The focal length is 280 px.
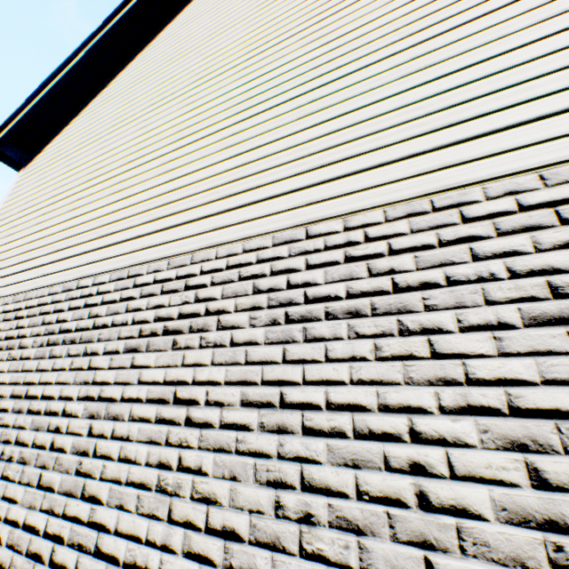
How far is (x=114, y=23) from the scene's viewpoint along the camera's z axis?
17.5 feet

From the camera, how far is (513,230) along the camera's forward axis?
140 centimetres

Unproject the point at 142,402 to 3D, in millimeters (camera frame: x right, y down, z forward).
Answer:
(-975, 810, 1957)

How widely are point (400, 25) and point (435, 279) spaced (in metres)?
2.44

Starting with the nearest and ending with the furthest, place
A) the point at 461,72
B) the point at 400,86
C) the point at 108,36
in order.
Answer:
the point at 461,72 < the point at 400,86 < the point at 108,36

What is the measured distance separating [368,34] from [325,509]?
142 inches

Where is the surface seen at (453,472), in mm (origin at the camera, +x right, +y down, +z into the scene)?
(673, 747, 1131)

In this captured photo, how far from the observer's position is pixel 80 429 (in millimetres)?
2100

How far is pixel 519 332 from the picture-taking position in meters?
1.23

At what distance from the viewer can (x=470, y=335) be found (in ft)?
4.26

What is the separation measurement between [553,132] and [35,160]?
7.86 metres

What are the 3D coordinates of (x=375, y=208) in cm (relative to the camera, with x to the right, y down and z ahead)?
(58, -48, 180)

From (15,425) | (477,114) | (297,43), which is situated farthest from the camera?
(297,43)

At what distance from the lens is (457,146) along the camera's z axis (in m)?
1.73

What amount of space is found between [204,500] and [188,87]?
181 inches

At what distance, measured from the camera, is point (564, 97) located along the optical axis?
5.16ft

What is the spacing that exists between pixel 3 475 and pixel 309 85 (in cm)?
420

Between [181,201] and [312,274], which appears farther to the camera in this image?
[181,201]

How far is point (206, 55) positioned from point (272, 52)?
56.5 inches

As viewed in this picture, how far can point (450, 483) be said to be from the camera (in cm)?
112

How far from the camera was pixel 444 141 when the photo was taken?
1.78 m

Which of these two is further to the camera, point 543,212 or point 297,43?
point 297,43

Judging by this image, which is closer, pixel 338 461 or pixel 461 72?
pixel 338 461
